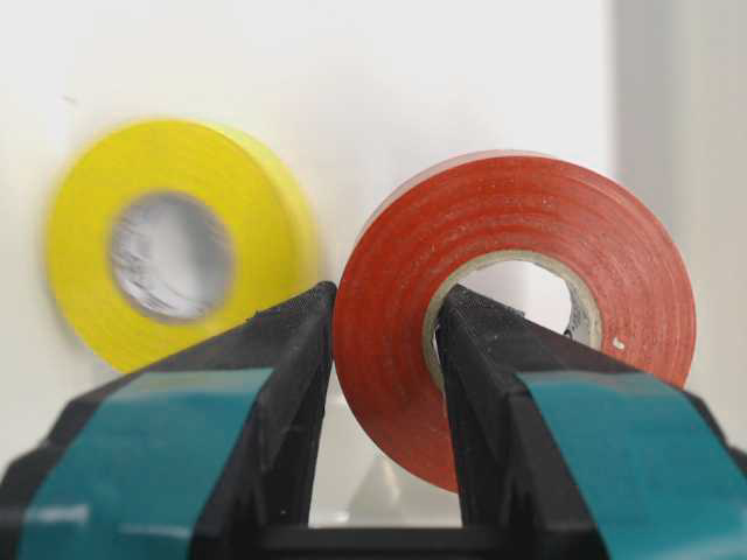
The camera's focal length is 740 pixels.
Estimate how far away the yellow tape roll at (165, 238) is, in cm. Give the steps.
Real size ≈ 7.4 cm
Edge pixels: (52, 290), (287, 172)
Size in pixels = √((287 - 52)² + (290 - 172)²) = 263 px
Distance from the camera = focal length × real size / size in pixels = 740 × 7.4 / 263 = 20.8 cm
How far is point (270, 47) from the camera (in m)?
0.207
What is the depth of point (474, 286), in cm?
20.7
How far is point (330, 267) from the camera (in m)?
0.214
